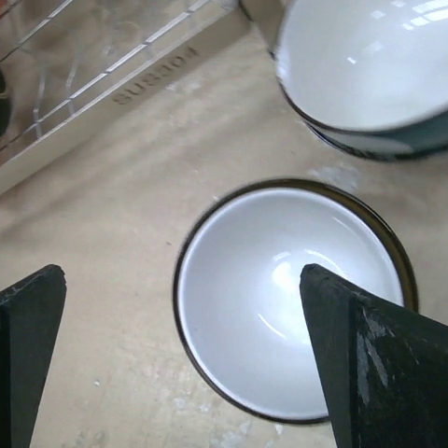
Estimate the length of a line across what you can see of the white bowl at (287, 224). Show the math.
True size: about 12.4 cm
Opposite edges: (210, 385), (357, 200)
Size in the image = sqrt((357 - 210)^2 + (385 - 200)^2) = 236 px
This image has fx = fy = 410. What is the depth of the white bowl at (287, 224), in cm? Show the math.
Distance from the camera = focal length * true size / size in the image = 410 * 12.4 / 236 = 21.5 cm
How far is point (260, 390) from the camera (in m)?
0.21
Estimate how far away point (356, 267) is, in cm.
20.7
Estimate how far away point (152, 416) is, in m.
0.32
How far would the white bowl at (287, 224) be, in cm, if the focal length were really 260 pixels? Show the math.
Distance from the camera = focal length * true size / size in the image = 260 * 12.4 / 236 = 13.7 cm
